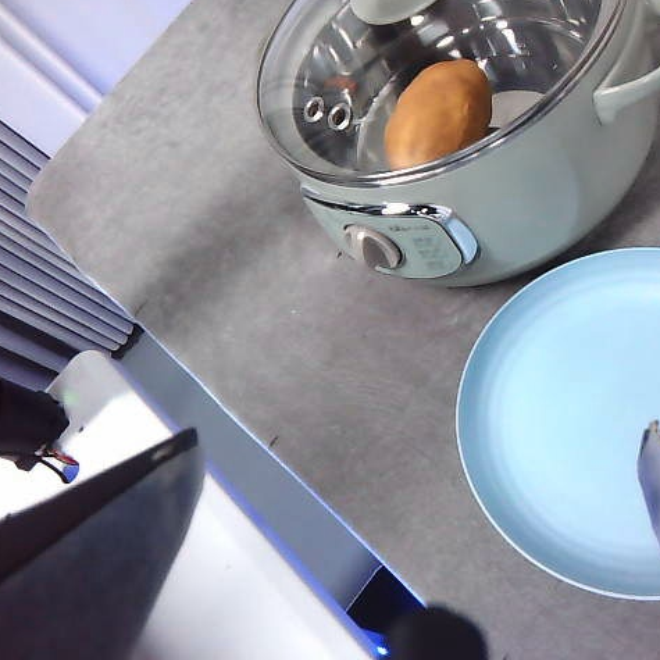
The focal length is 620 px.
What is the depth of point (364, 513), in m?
0.410
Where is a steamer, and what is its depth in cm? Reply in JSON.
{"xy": [524, 175], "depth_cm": 34.1}
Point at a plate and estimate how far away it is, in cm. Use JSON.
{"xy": [635, 396], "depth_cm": 36.9}
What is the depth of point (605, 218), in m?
0.404
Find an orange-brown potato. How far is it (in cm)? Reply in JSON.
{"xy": [439, 114], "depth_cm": 39.4}
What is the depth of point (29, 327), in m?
1.476
